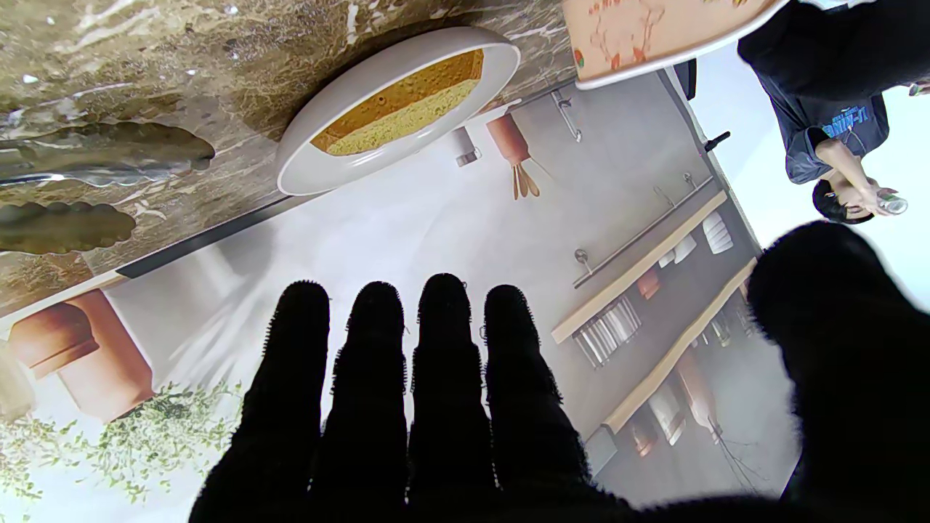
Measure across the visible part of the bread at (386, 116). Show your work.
Actual span ≈ 16.0 cm
Endpoints: (321, 149), (481, 69)
Apparent span = √((481 − 321)² + (149 − 69)²) = 179 px
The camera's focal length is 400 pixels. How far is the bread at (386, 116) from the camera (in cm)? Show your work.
Depth = focal length × actual span ÷ apparent span = 400 × 16.0 ÷ 179 = 35.8 cm
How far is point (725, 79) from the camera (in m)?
1.156
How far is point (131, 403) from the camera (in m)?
0.506
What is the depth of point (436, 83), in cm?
33.9
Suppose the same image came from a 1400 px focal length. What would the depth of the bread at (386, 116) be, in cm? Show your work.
Depth = focal length × actual span ÷ apparent span = 1400 × 16.0 ÷ 179 = 125.1 cm
